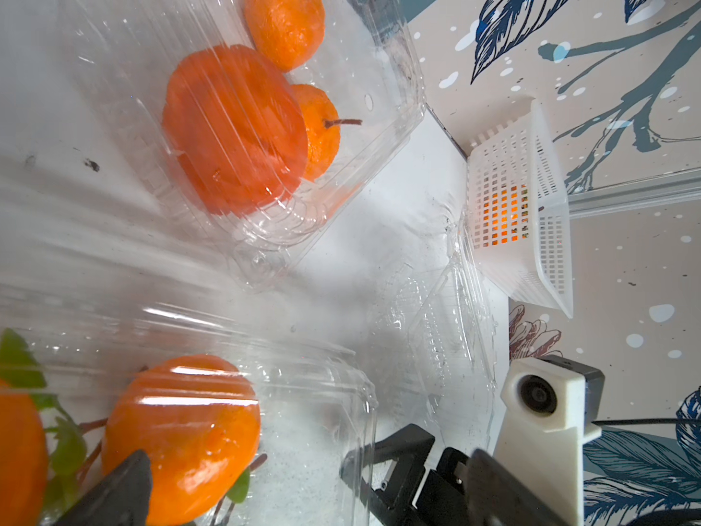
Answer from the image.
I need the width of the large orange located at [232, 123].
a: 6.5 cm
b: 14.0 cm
a
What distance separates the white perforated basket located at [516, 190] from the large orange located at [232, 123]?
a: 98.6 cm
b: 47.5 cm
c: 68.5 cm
b
